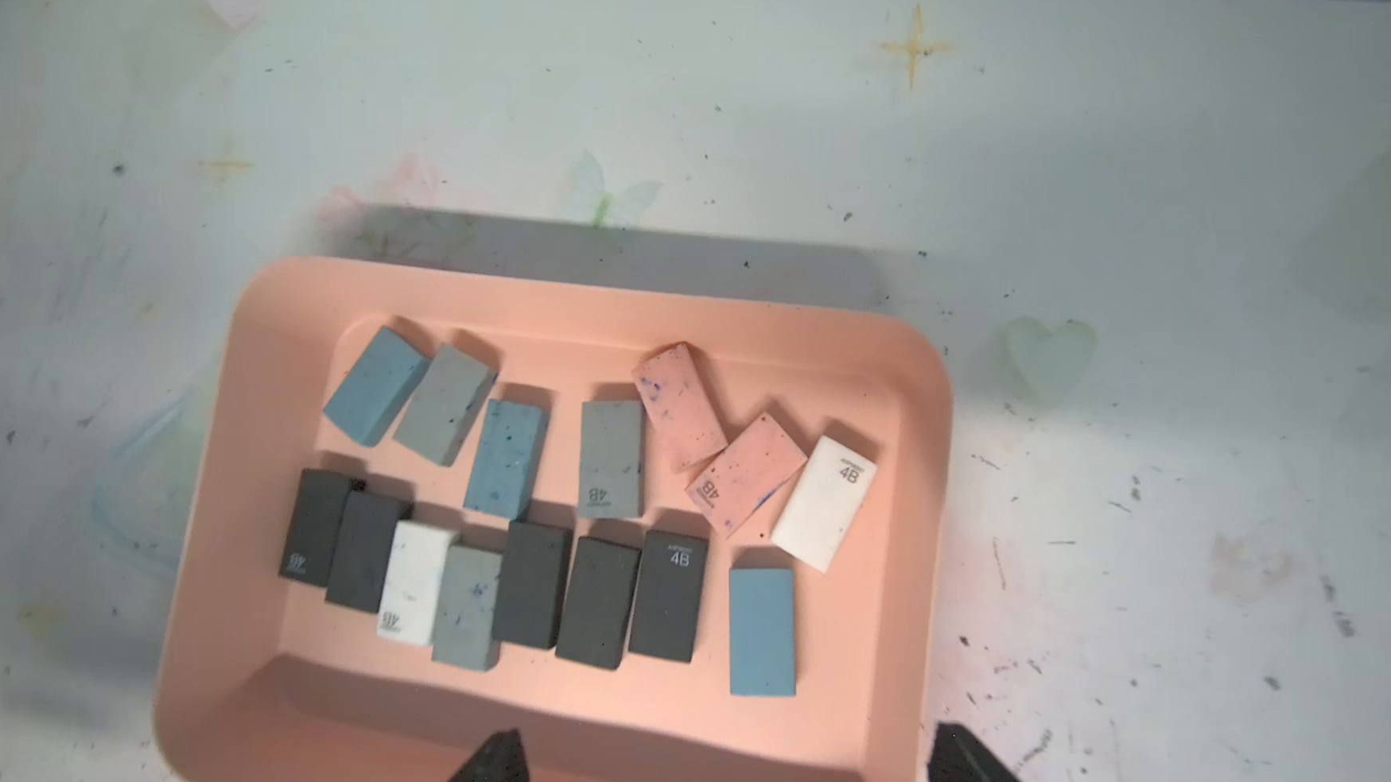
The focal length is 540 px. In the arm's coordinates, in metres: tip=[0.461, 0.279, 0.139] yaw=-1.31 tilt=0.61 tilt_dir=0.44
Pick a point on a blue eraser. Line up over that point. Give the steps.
Blue eraser: at (763, 631)
Going straight down, the gripper lands at: (749, 627)
Error right in the image ≈ 0.005 m
Error up in the image ≈ -0.001 m
Image right, in the arm's axes = (cos(yaw), sin(yaw)) = (cos(-1.31), sin(-1.31)) = (0.258, -0.966)
Image up, in the arm's axes = (-sin(yaw), cos(yaw)) = (0.966, 0.258)
Move = error right · image right + error up · image up = 0.005 · (0.258, -0.966) + (-0.001) · (0.966, 0.258) = (0.000, -0.005) m
Target = tip + move = (0.461, 0.279) + (0.000, -0.005) = (0.461, 0.274) m
Distance to move = √(0.000² + (-0.005)²) = 0.005 m
Lined up before the move (within 0.02 m)? 0.005 < 0.02, so yes
